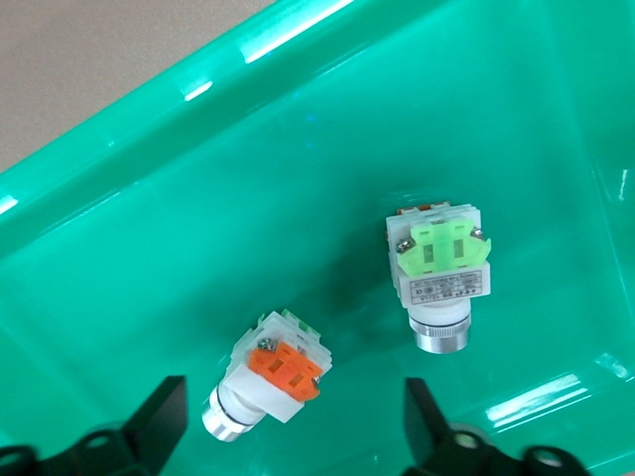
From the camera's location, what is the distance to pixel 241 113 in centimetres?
15.6

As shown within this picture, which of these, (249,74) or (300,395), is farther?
(300,395)

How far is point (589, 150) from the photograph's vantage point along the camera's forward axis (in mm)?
163

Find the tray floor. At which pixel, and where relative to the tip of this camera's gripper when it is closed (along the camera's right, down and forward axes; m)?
(150,197), offset (-0.065, -0.082, 0.006)

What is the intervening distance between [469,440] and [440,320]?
0.063 meters

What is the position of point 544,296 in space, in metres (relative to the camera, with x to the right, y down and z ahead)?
(0.111, 0.027, 0.190)

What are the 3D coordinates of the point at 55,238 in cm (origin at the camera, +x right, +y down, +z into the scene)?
(-12.2, -0.2, 17.6)

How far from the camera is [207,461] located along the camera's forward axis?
0.225m

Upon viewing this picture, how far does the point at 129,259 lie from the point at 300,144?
9.7 centimetres

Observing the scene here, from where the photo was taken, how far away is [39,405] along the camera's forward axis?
19.5 centimetres

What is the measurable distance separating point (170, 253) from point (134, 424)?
3.23 inches

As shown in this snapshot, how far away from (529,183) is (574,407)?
133 mm

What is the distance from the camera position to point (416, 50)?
15.1cm

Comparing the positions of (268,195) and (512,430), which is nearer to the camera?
(268,195)

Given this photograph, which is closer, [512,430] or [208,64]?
[208,64]

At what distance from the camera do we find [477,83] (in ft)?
0.510

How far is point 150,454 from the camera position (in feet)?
0.388

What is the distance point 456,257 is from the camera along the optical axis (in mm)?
151
